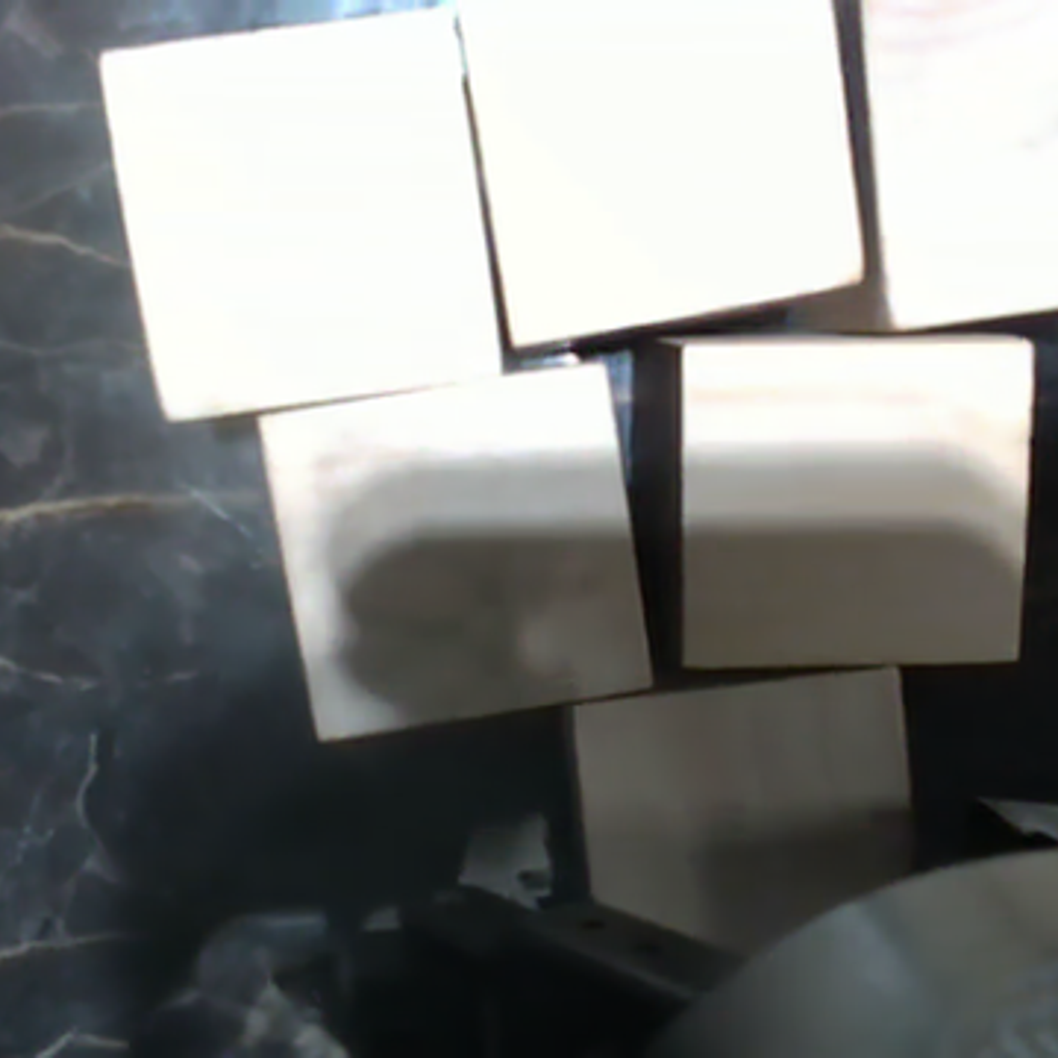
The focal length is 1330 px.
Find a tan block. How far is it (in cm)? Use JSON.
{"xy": [659, 104], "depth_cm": 18.2}
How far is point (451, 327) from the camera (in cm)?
18.5
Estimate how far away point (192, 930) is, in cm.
24.6
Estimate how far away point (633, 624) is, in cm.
19.1
